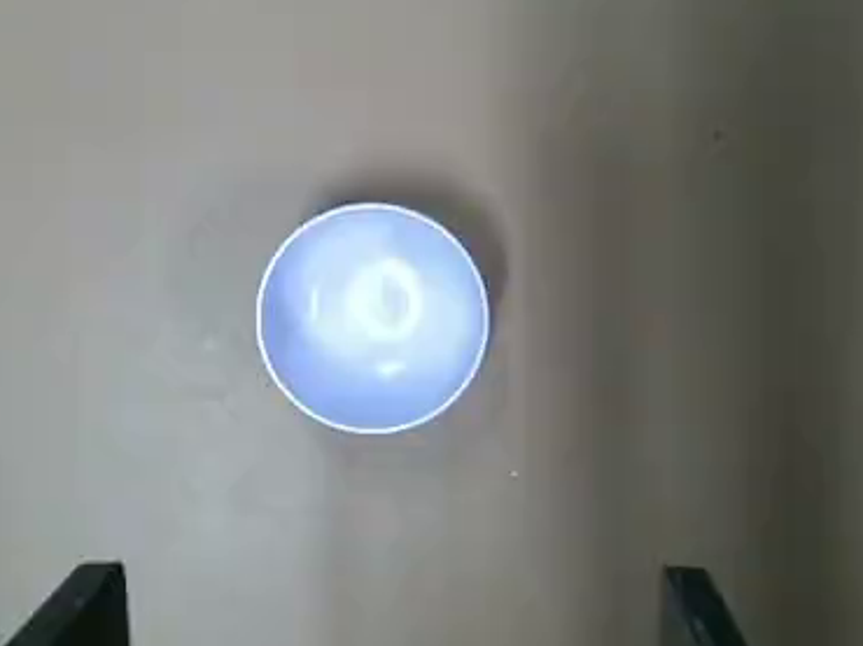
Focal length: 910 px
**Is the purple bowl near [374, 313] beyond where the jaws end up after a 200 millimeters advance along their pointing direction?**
Yes.

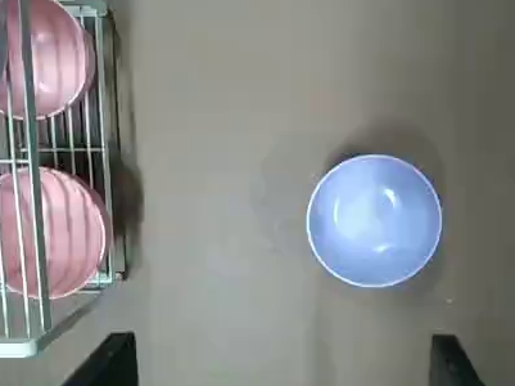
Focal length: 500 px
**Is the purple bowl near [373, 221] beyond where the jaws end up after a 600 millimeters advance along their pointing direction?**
No.

